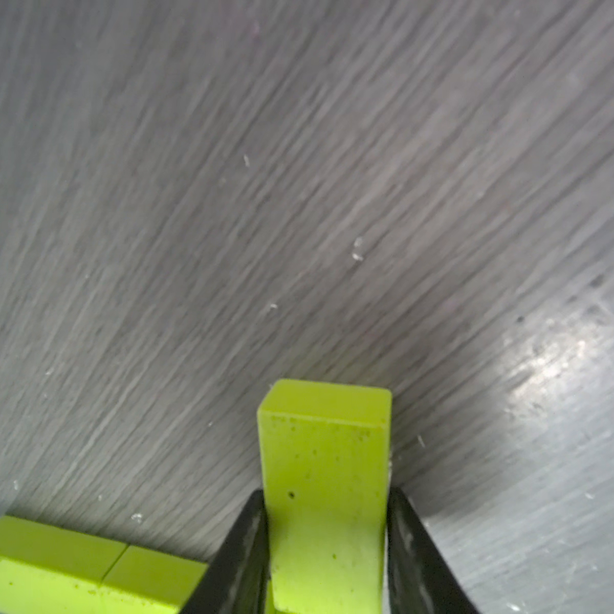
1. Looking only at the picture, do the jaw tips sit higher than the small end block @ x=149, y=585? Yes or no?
yes
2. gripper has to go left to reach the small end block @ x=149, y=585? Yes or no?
yes
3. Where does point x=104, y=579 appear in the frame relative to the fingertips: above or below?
below
